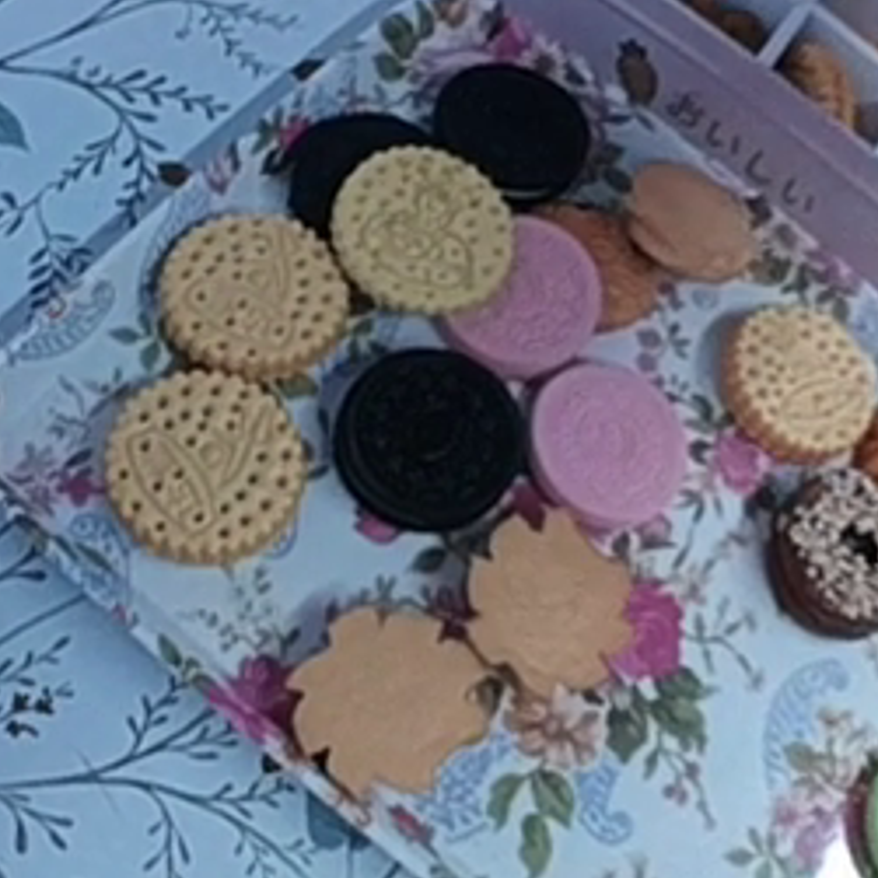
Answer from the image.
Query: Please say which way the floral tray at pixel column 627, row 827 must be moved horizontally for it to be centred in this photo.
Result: left
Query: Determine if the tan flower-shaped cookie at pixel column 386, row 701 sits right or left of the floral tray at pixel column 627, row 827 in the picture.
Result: left
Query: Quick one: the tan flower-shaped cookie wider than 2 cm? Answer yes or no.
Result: Yes.
